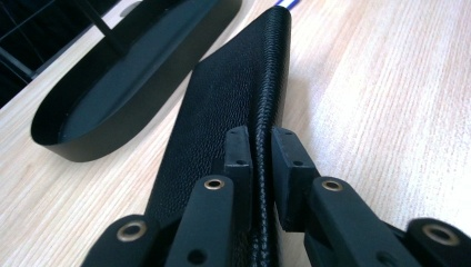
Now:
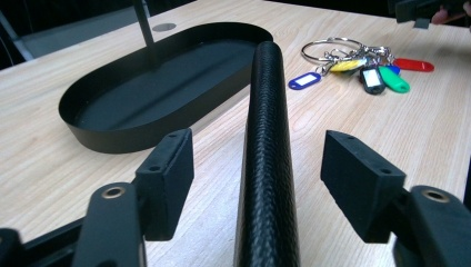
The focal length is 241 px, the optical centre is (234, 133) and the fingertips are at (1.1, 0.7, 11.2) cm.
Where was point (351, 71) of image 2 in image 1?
out of view
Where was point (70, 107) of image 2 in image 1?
[46, 126]
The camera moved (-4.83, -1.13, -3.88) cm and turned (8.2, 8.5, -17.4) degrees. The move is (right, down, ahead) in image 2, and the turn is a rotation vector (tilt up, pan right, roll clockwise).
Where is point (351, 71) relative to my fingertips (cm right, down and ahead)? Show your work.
In image 1: out of view, so can't triangulate
Depth ≈ 31.6 cm
Right of the camera ≈ 15.5 cm
Down from the camera ≈ -8.1 cm
Offset = (right, down, depth) - fingertips = (15.5, -8.1, 31.6) - (1.1, 0.7, 11.2) = (14.4, -8.8, 20.4) cm
Would the fingertips close on that exact spot? no
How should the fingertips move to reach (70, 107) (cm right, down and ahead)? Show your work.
In image 1: (46, 126)
Lens distortion: small
Corrected for the turn = (46, 126) rotated by (-8.2, -8.5, 17.4) degrees = (-9, 92)
Disparity in x = -9 - 70 = -79 px
Pixels from centre = -9 - 234 = -243 px
Depth = (focal length · move right - pixels from centre · move ahead) / disparity = (241 · (-4.83) - (-243) · (-3.88)) / (-79) = (-1164.03 - 942.84) / (-79) = -2106.87 / (-79) = 26.7 cm
Right of the camera ≈ -18.4 cm
Down from the camera ≈ -2.9 cm
Offset = (right, down, depth) - fingertips = (-18.4, -2.9, 26.7) - (1.1, 0.7, 11.2) = (-19.5, -3.6, 15.5) cm
Would the fingertips close on that exact spot? no
